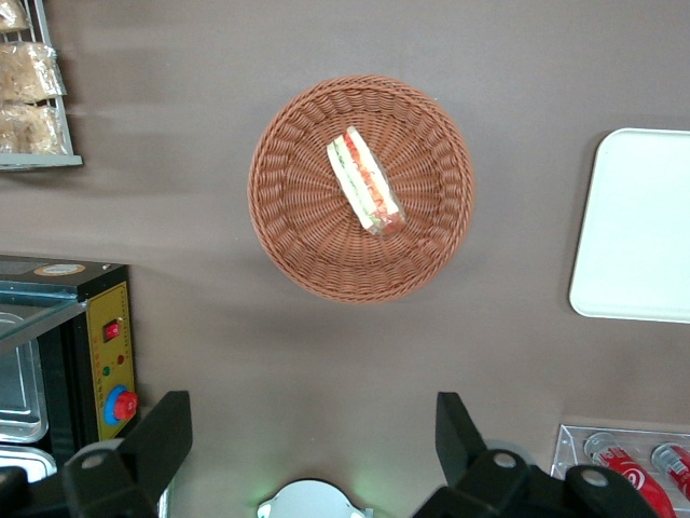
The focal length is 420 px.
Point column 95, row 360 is 9.8 centimeters above the table.
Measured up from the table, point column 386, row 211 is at 12.9 centimeters.
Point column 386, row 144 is 1.6 centimeters above the table.
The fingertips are 46.0 centimeters off the table.
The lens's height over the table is 60.5 centimeters.
